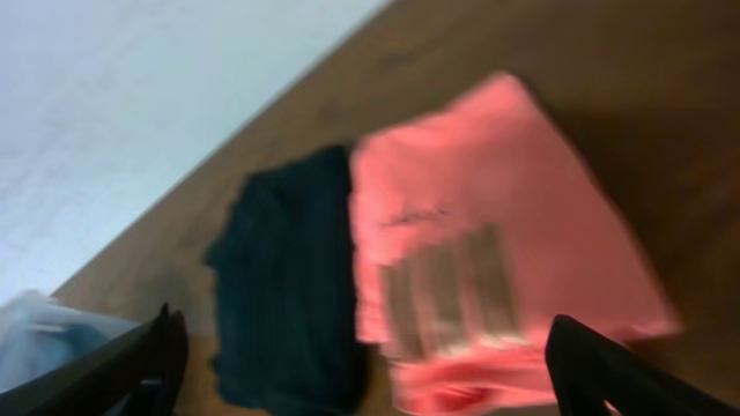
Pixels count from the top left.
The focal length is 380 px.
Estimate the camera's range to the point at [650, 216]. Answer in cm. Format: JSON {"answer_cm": 17.7}
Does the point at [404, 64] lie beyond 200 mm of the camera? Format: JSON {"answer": true}
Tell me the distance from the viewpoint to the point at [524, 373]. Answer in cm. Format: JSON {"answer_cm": 16.1}
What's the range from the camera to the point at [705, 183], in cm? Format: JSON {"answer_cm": 16.8}
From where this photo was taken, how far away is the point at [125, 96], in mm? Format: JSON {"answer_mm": 392}
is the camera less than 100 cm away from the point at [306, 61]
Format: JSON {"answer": true}
